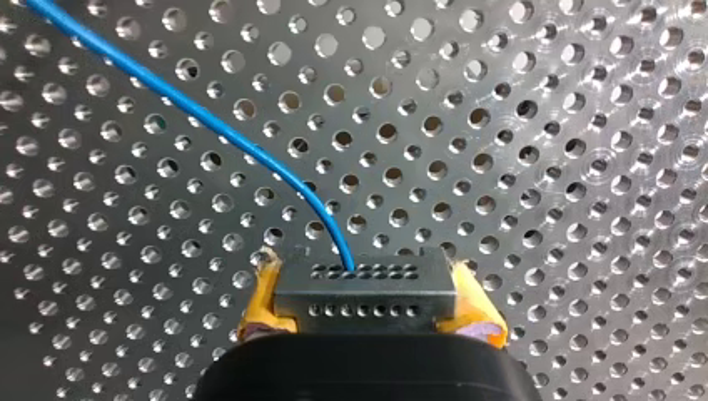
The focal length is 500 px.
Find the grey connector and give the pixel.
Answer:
[364,294]

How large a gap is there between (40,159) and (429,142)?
0.567 feet

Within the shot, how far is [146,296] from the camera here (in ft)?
0.811

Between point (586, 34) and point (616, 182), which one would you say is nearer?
point (586, 34)

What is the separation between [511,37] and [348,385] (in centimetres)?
17.3

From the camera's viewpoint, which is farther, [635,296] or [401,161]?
[635,296]

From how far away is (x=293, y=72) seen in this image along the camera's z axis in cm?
21.1

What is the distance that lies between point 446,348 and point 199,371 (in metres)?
0.207

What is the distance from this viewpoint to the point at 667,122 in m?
0.217

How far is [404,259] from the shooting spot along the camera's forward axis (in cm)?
13.2

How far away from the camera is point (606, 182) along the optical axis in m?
0.226

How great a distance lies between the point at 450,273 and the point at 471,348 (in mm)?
39

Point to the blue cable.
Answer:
(207, 117)

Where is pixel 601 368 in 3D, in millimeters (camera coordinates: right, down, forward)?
(125, 78, 258)

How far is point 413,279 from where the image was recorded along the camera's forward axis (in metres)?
0.124

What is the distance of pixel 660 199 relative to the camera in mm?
228

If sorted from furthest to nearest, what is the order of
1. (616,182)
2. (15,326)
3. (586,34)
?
(15,326) → (616,182) → (586,34)

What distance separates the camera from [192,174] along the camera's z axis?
0.227 m

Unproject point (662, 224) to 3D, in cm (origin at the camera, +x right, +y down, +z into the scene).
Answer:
(14.1, 0.5, 23.3)
